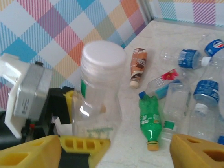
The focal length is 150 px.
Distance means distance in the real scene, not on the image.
Q: What is the distance between pixel (x=180, y=114) and pixel (x=95, y=154), measured point to point?
A: About 32.0 cm.
Q: From the camera, how far is pixel (x=19, y=71)?
A: About 14.6 cm.
Q: Is pixel (x=95, y=47) nearer to the camera than pixel (x=118, y=34), or the other way round?
A: Pixel (x=95, y=47).
Q: Pixel (x=95, y=154) is less than 9 cm from camera, true? True or false?
A: False.
Q: Say how far pixel (x=130, y=106) is from pixel (x=118, y=34).
A: About 41.6 cm.
Q: depth from camera for pixel (x=180, y=114)
A: About 41.2 cm.
Q: Tell me how far into the scene pixel (x=45, y=24) sits, measured from the camera.
A: About 59.1 cm.
Q: what depth is pixel (x=130, y=106) at
A: About 56.0 cm.
